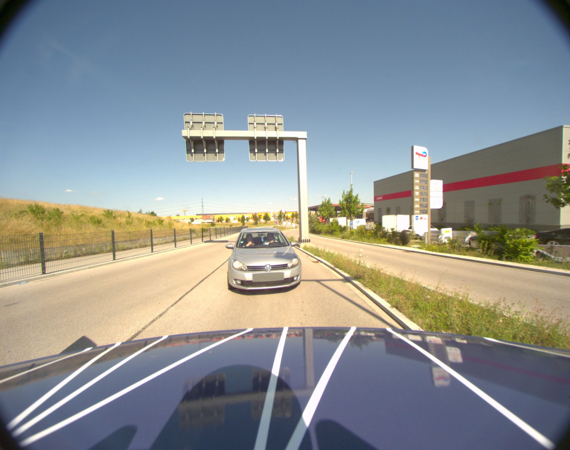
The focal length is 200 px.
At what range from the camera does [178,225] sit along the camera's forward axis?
38.0m

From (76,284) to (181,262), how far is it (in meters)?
3.58

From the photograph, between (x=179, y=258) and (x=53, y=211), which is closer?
(x=179, y=258)

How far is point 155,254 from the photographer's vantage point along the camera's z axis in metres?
11.7

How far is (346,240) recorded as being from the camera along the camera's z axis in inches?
704

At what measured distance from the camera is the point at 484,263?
24.8 ft

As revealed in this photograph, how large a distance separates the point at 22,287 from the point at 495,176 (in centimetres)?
3361

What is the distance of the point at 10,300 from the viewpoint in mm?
4716

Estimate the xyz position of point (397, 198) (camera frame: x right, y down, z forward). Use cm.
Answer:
(1931, -496, 3472)

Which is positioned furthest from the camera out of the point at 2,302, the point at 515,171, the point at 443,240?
the point at 515,171

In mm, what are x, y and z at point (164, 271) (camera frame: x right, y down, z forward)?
(-4581, 1665, 7547)

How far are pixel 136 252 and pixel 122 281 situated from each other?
960cm

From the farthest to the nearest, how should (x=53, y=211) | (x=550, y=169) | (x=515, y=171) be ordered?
(x=53, y=211) > (x=515, y=171) > (x=550, y=169)

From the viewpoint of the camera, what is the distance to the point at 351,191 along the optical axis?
838 inches

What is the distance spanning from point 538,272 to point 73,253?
67.2 ft

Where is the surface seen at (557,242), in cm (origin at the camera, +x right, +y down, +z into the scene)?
(1626, 93, 1200)

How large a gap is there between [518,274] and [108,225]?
30.6 m

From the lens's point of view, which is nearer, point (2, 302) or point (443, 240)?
point (2, 302)

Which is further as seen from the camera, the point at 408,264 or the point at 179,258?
the point at 179,258

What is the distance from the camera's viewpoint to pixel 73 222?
19.2 meters

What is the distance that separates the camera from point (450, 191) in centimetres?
2552

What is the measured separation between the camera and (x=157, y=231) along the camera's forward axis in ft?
93.8

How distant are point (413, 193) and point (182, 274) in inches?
513
